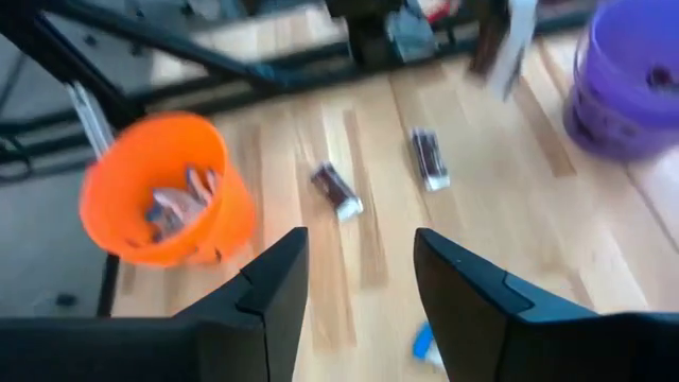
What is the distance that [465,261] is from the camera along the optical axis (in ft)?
0.265

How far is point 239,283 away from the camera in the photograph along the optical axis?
0.230 feet

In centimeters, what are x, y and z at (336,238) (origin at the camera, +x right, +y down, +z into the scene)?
(-0.1, 5.5, 38.3)

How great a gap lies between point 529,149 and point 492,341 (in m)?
0.384

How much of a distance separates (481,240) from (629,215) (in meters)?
0.145

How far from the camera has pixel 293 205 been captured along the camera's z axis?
1.352 feet

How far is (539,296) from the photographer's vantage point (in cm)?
6.5

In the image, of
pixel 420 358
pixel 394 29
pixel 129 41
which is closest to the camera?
pixel 420 358

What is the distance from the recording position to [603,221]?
34.1 cm

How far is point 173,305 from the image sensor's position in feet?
1.252

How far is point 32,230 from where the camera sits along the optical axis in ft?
5.041

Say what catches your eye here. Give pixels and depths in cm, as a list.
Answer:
- orange basket (160, 196): 37.1 cm

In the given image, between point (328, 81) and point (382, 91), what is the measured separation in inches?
3.01

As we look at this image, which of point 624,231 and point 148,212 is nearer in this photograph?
point 624,231

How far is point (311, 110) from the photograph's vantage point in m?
0.475

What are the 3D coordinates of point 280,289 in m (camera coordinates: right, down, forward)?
(-0.011, 0.020, 0.069)

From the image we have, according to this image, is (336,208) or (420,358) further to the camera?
(336,208)

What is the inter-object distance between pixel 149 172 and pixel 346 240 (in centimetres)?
23.1
